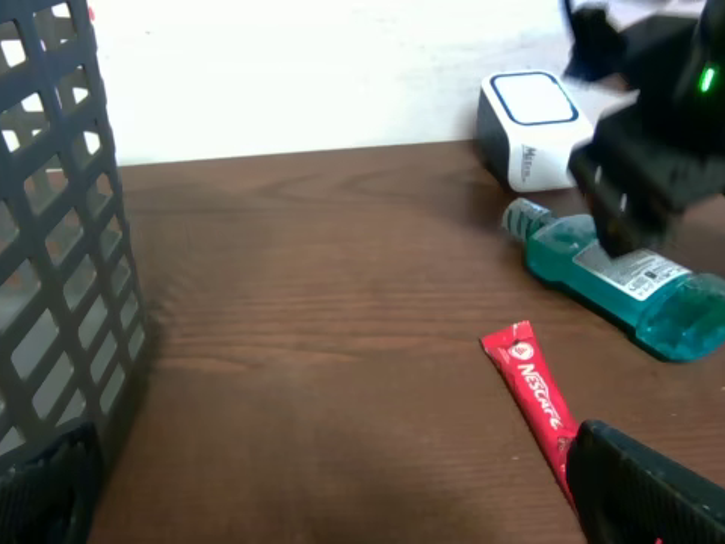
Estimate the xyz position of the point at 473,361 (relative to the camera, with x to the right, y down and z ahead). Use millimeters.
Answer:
(72, 59, 327)

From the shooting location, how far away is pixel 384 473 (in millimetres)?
262

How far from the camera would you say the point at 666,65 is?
23.0 cm

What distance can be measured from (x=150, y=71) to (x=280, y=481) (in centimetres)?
45.7

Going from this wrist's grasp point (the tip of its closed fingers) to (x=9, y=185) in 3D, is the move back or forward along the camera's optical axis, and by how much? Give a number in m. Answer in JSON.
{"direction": "forward", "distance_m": 0.057}

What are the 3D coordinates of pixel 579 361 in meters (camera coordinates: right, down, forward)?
(0.140, 0.059, 0.328)

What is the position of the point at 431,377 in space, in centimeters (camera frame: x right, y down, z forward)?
(4.3, 6.7, 31.6)

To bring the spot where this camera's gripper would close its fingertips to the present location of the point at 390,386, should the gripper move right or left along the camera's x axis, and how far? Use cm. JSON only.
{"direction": "right", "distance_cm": 2.4}

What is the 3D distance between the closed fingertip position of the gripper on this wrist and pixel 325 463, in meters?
0.186

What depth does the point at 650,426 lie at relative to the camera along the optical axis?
28.9 cm

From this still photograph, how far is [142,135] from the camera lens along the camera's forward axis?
554mm

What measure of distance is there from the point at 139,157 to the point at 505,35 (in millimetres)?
441

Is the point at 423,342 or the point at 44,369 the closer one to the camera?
the point at 44,369

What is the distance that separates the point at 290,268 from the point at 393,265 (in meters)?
0.085

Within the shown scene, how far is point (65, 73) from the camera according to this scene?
183mm

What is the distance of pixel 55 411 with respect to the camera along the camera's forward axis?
0.188 metres

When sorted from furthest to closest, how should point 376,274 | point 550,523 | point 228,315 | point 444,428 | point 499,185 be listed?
point 499,185
point 376,274
point 228,315
point 444,428
point 550,523

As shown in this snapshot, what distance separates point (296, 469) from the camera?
262 mm

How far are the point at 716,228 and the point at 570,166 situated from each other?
0.260m

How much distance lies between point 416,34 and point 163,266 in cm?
36.2

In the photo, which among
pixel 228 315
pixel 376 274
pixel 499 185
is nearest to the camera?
pixel 228 315

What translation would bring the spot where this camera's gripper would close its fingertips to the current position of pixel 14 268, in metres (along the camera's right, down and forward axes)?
(-0.110, -0.035, 0.062)

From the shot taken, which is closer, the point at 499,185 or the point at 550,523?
the point at 550,523

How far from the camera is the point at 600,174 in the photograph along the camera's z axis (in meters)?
0.274

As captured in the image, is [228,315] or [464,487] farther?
[228,315]

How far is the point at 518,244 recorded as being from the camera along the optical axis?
0.437 meters

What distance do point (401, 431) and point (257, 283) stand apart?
0.562 ft
